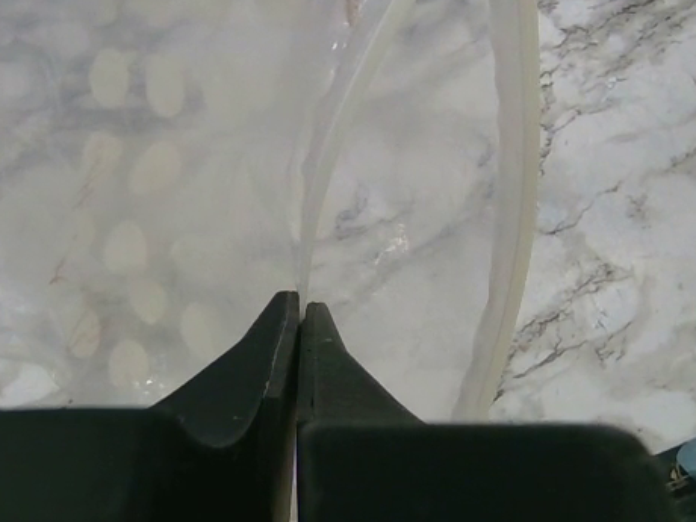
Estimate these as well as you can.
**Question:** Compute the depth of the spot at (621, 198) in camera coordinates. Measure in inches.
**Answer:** 13.8

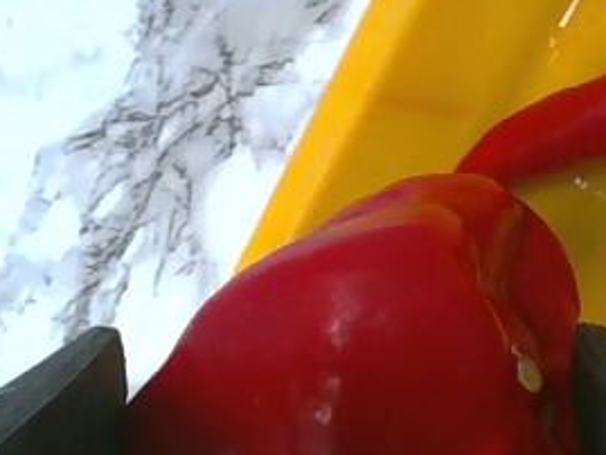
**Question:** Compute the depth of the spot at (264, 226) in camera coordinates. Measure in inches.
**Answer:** 7.9

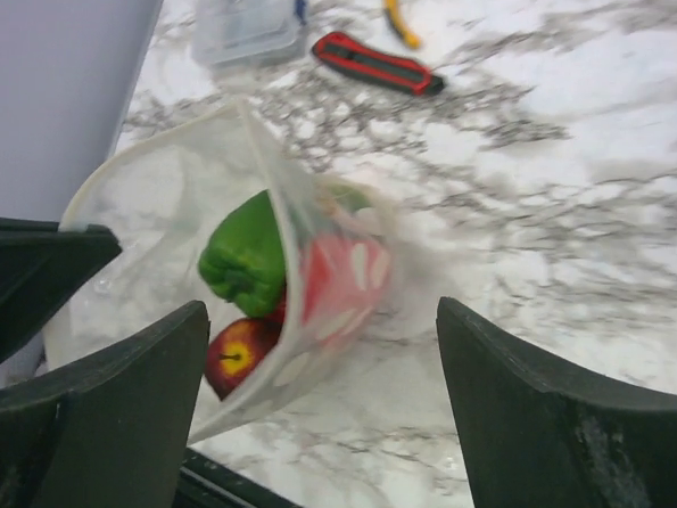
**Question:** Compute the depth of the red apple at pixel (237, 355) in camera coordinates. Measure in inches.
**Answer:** 12.5

